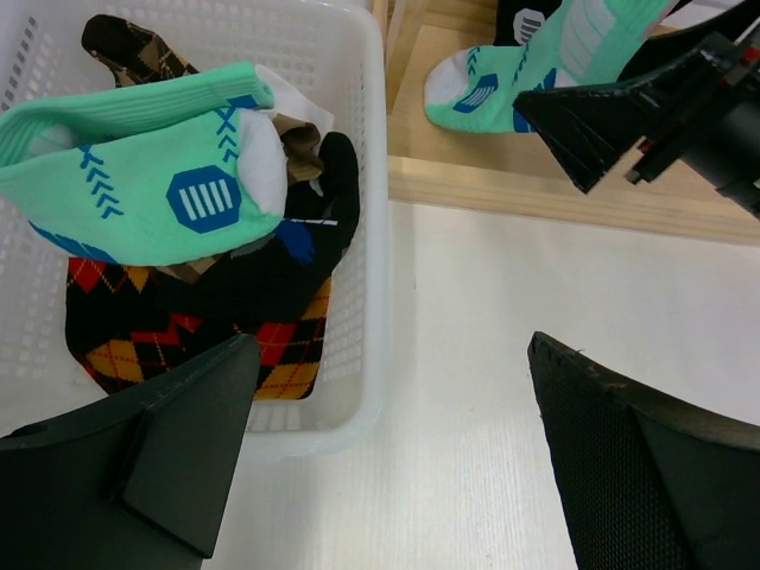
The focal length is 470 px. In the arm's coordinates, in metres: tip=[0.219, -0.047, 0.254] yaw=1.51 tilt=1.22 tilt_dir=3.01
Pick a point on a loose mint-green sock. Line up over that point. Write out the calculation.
Loose mint-green sock: at (156, 178)
Going straight down, the gripper lands at: (340, 399)
Error right in the image ~ -0.126 m
Error up in the image ~ 0.131 m
Image right, in the arm's axes = (cos(yaw), sin(yaw)) = (cos(1.51), sin(1.51)) = (0.061, 0.998)
Image up, in the arm's axes = (-sin(yaw), cos(yaw)) = (-0.998, 0.061)
Move = error right * image right + error up * image up = -0.126 * (0.061, 0.998) + 0.131 * (-0.998, 0.061) = (-0.138, -0.118) m
Target = tip + move = (0.219, -0.047) + (-0.138, -0.118) = (0.081, -0.165) m
Distance to move = sqrt((-0.138)**2 + (-0.118)**2) = 0.182 m
Lined up already (within 0.02 m)? 0.182 >= 0.02, so no
